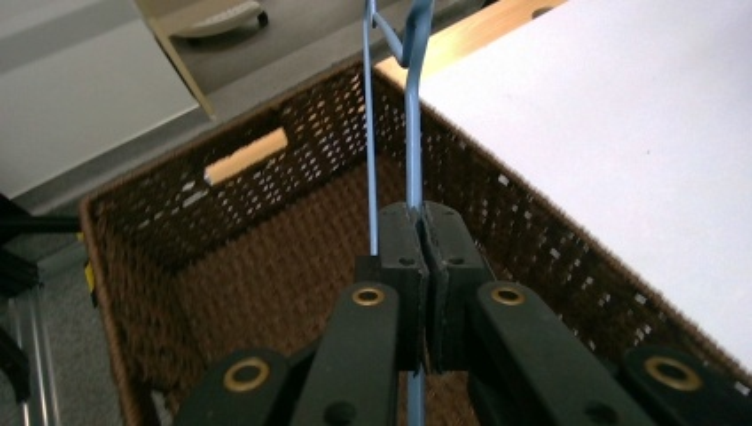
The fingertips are 230 millimetres off the table.
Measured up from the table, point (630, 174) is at 0 millimetres.
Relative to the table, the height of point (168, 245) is 40 millimetres.
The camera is 329 millimetres above the table.
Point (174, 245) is 37 millimetres above the table.
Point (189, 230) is 43 millimetres above the table.
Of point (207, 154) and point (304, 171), point (304, 171) is lower.
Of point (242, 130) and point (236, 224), point (242, 130) is higher.
